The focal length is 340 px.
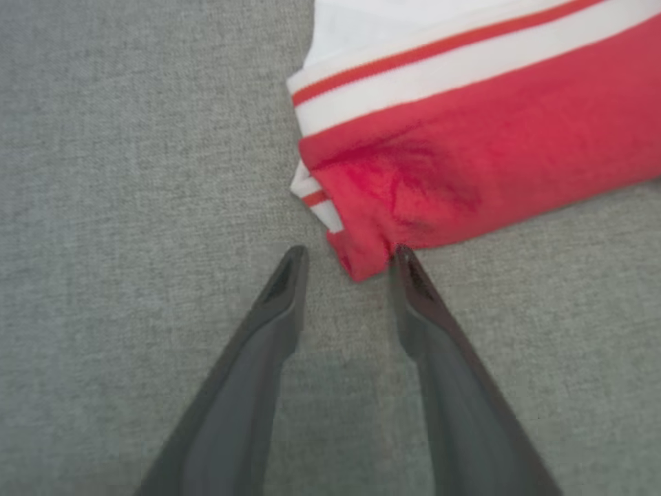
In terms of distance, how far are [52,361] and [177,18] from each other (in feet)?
0.39

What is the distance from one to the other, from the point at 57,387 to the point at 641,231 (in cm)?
17.9

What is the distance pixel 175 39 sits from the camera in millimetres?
114

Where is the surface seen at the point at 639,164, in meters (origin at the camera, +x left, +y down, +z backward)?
(-0.090, -0.024, -0.092)

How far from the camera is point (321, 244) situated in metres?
0.10

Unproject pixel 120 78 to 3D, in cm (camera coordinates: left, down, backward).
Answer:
(7.1, -5.7, -11.0)

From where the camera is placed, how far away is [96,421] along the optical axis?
92mm

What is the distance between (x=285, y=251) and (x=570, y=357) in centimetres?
8.9

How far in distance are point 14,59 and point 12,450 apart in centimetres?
12.8

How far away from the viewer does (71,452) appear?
91 mm

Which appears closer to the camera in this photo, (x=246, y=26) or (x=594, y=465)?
(x=594, y=465)

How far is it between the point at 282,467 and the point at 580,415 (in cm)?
8.6

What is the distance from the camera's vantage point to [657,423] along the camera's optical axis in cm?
9.5

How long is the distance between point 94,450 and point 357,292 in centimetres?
8.4

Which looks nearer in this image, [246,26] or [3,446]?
[3,446]

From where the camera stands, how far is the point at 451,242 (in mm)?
97

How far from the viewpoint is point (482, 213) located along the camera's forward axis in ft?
0.31

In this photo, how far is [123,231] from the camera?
100mm

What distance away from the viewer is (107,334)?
0.10m

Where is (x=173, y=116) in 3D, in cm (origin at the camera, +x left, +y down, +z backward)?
(5.1, -4.2, -10.7)

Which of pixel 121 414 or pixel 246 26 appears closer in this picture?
pixel 121 414
